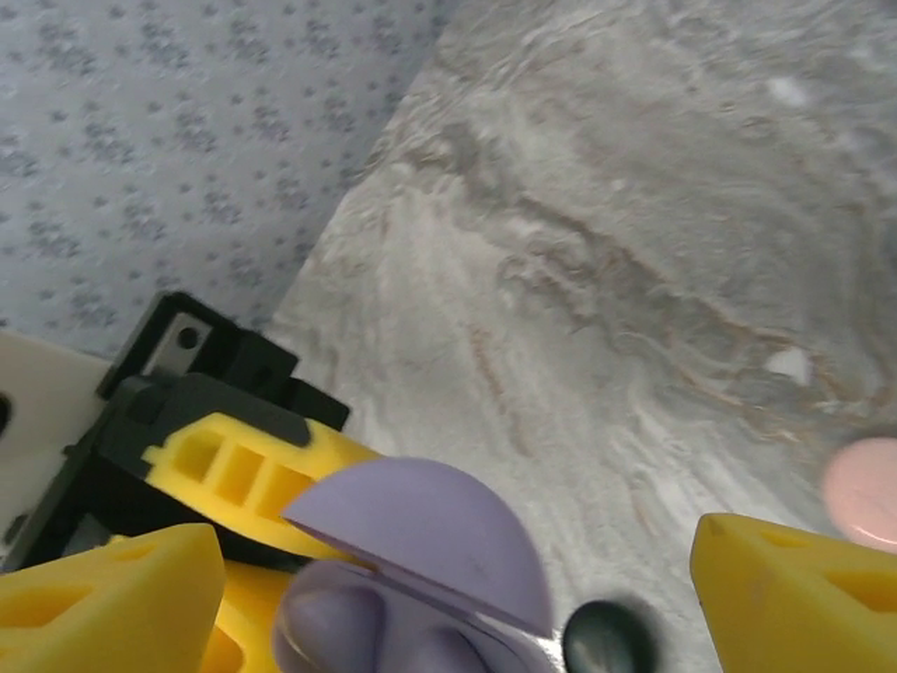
Consider two statements: the pink disc at pixel (862, 491) is to the right of the case lid at pixel (421, 540), and the pink disc at pixel (862, 491) is to the left of the case lid at pixel (421, 540). Which statement fails, the first claim or the second claim?
1. the second claim
2. the first claim
Answer: 1
For someone facing the camera, would it be right to tell them the case lid at pixel (421, 540) is on their left compared to the pink disc at pixel (862, 491)?
1. no
2. yes
Answer: 1
With focus locked on the pink disc at pixel (862, 491), does the case lid at pixel (421, 540) sit behind the focus or in front of the focus?
1. behind the focus
2. in front of the focus
Answer: 2
